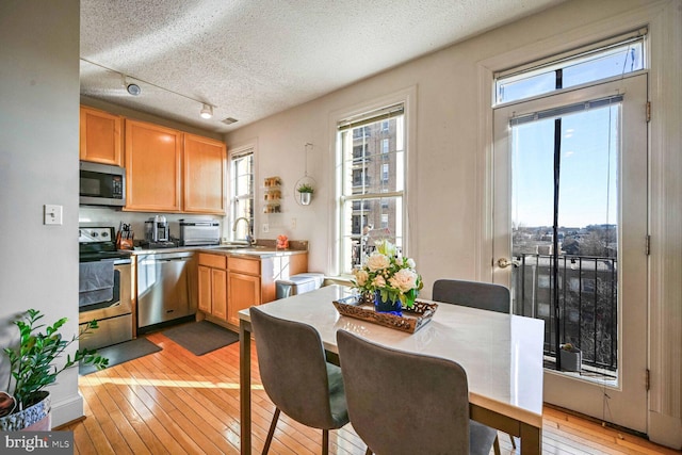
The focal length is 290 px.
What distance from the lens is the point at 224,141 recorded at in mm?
4391

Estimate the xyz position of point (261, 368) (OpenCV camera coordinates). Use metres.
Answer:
(-0.34, 0.61, 1.24)

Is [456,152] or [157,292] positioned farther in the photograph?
[157,292]

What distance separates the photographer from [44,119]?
1.61 m

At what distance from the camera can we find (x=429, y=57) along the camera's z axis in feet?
7.79

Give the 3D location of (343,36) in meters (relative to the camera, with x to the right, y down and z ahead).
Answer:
(0.02, -1.42, 2.13)

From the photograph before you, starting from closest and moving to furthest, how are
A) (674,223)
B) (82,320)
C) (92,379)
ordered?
(674,223) → (92,379) → (82,320)

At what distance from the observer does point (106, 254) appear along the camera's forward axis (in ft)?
9.28

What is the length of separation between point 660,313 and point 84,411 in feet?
11.3

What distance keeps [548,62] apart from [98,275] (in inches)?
154

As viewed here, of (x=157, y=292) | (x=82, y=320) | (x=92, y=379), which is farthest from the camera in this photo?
(x=157, y=292)

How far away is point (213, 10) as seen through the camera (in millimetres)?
1863

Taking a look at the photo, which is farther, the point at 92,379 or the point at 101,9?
the point at 92,379

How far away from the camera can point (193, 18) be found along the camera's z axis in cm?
195

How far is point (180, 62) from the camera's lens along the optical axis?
2.48 meters

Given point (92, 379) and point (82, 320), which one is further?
point (82, 320)

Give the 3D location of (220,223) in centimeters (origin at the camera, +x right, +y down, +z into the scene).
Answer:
(-183, -6, 433)

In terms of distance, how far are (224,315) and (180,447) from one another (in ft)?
5.68

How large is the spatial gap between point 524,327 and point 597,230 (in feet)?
3.46

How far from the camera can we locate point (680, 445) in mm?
1509

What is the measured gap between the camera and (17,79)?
1.53 m

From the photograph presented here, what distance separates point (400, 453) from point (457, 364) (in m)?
0.36

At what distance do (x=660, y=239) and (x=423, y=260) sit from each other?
4.47ft
